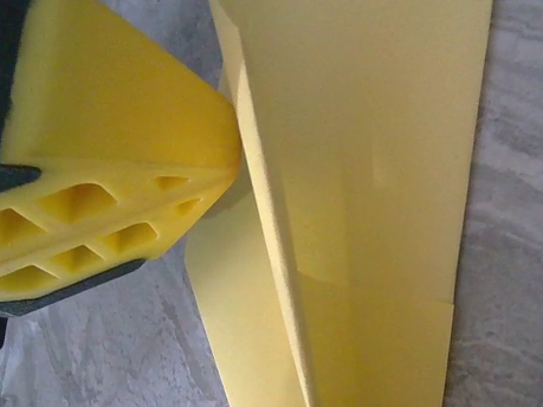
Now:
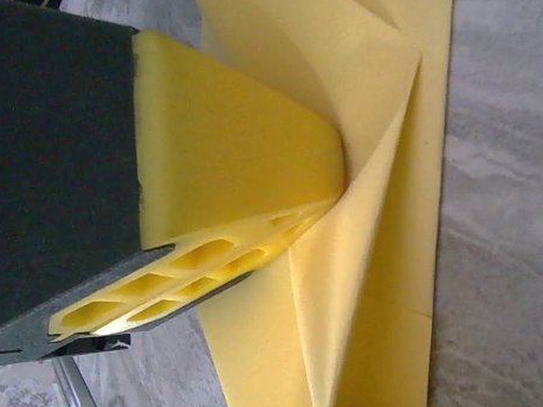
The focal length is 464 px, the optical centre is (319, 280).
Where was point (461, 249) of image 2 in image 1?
[517, 250]
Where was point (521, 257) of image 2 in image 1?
out of view
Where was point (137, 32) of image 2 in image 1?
moved
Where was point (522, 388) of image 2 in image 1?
out of view
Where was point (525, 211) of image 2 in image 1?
out of view
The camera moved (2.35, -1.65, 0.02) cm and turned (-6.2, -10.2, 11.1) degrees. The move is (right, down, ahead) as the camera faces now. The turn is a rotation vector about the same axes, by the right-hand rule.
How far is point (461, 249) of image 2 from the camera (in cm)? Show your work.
Match in image 1: (517, 250)
Lens distortion: small
With the camera's turn undone = (517, 250) rotated by (6.2, 10.2, -11.1) degrees = (612, 143)
Shift in x = 612 − 461 = 151 px
Pixels from centre = 612 − 319 = 293 px
Depth = (focal length × move right − pixels from centre × move ahead) / shift = (464 × 2.35 − 293 × 0.02) / 151 = (1090.4 − 5.86) / 151 = 1084.54 / 151 = 7.2 cm
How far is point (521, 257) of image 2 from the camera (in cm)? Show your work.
Match in image 1: out of view, so can't triangulate
Depth ≈ 6.4 cm
